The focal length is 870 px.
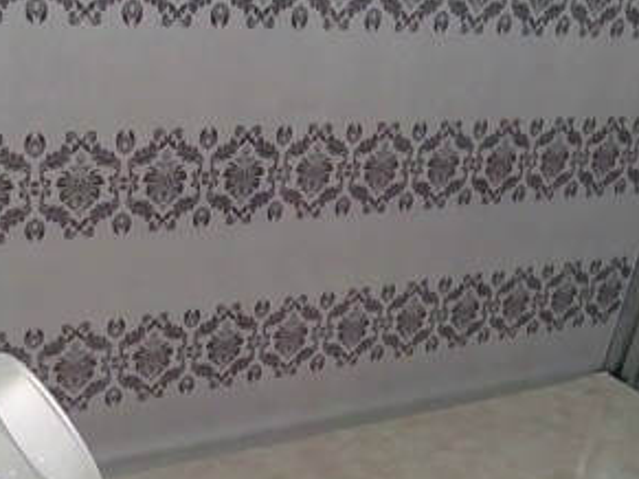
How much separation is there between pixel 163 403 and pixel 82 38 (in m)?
0.274

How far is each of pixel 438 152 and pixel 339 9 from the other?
5.88 inches

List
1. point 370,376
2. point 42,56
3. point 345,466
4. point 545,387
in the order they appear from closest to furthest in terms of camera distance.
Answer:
point 42,56 → point 345,466 → point 370,376 → point 545,387

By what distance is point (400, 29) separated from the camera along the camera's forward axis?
0.642m

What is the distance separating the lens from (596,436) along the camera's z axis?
752 millimetres

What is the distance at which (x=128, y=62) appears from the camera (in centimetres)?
53.6

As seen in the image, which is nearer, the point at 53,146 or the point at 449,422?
the point at 53,146

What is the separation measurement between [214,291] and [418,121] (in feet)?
0.654

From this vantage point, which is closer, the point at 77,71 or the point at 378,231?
the point at 77,71

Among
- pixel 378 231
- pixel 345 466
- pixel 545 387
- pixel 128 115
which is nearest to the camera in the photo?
pixel 128 115

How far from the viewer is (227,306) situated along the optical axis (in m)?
0.642

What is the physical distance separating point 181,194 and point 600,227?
42.9 cm

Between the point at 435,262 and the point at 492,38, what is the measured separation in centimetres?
17.8

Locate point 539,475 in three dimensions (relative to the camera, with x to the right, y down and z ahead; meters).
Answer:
(0.166, 0.181, 0.681)

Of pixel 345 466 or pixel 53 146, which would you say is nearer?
pixel 53 146

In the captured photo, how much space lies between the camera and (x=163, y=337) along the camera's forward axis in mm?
618

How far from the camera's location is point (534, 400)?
79.6cm

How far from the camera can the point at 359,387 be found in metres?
0.747

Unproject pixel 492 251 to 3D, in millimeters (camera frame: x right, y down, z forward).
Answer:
(145, 12, 776)

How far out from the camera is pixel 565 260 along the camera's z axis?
833mm

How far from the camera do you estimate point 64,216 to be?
545 millimetres

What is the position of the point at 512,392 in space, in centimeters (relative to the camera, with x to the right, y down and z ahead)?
(17.9, 14.5, 84.2)

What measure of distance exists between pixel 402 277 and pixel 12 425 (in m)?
0.655
